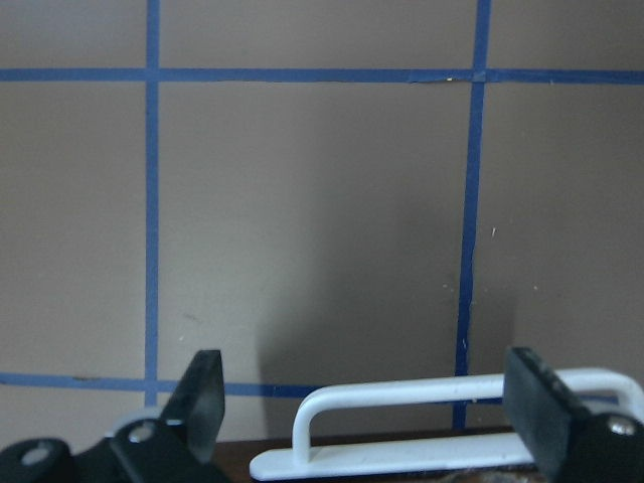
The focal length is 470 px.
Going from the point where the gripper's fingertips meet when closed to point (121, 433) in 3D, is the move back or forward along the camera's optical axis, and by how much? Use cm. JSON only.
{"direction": "back", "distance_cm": 6.2}

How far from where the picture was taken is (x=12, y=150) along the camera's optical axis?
0.365 metres

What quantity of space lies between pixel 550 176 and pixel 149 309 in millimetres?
320

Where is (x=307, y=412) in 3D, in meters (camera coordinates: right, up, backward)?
(-0.011, -0.080, -0.218)

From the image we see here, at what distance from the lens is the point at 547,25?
339mm

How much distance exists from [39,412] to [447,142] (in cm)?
38.4

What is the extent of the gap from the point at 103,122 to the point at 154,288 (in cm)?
13.3

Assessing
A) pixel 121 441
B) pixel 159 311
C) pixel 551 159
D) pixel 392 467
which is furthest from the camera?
pixel 159 311

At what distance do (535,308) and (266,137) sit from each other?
0.784 ft

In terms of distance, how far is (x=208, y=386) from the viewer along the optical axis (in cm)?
12.8

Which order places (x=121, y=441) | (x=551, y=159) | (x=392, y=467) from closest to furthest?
(x=121, y=441) < (x=392, y=467) < (x=551, y=159)

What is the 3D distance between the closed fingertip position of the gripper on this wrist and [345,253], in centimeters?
19.9

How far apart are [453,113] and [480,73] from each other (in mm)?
34

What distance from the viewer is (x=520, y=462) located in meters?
0.213

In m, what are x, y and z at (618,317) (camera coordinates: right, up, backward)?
(0.214, -0.057, -0.348)

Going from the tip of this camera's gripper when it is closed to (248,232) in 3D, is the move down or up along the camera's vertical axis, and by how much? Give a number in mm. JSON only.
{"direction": "up", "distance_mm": 44}

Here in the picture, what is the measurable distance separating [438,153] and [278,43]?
5.67 inches

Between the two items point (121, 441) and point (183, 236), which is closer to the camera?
point (121, 441)

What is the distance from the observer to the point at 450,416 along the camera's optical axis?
35.9 centimetres

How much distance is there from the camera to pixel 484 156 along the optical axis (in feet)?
1.137

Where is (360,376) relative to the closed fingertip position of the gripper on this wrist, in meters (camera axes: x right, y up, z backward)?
(0.012, -0.066, -0.202)

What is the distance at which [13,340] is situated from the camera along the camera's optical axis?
374 millimetres

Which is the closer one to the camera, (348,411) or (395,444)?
(395,444)

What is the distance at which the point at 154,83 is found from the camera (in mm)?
356

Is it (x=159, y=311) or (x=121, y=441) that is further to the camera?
(x=159, y=311)

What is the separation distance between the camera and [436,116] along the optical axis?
0.347 meters

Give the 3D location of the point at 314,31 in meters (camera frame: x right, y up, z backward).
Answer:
(-0.012, 0.154, -0.347)
